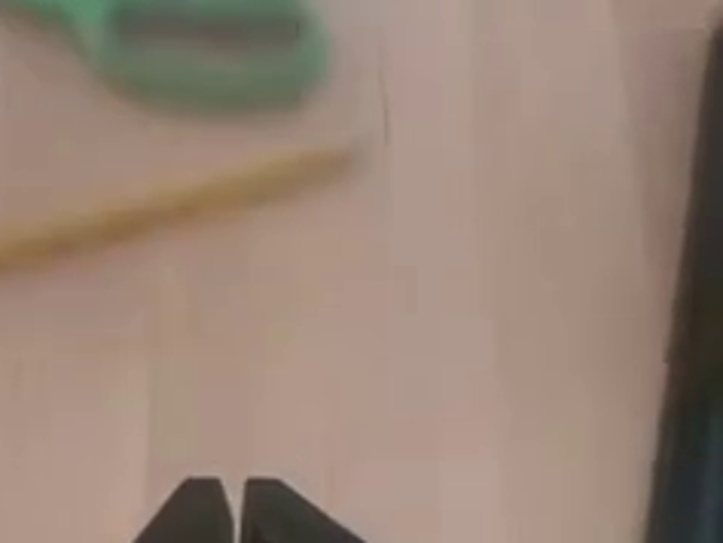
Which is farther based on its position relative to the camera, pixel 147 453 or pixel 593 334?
pixel 593 334

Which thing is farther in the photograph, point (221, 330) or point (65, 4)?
point (65, 4)

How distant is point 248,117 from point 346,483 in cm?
11.0

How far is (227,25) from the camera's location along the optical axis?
0.303 m

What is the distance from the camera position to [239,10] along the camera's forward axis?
30.1 centimetres

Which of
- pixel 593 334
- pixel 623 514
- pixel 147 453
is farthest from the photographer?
pixel 593 334

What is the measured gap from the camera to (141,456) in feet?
0.798

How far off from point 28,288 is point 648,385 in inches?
6.55

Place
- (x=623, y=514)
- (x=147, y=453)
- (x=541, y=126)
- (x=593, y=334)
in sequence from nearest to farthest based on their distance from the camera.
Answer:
(x=147, y=453) → (x=623, y=514) → (x=593, y=334) → (x=541, y=126)

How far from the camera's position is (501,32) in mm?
327

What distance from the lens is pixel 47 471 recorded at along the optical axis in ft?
0.772

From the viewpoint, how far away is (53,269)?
260mm

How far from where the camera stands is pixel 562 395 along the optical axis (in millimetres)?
278

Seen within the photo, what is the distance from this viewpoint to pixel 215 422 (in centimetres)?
25.2

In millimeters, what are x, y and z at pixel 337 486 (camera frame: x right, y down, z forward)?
(-7, 54, 252)

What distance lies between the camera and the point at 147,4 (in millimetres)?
295

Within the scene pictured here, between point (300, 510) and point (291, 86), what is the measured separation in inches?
8.56

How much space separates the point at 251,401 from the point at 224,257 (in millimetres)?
41

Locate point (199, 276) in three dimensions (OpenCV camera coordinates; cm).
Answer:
(-4.4, 0.1, 26.9)

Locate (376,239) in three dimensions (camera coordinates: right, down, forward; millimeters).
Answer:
(3, -8, 286)

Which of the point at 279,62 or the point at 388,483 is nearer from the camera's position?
the point at 388,483

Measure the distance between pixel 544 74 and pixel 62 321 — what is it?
163 mm
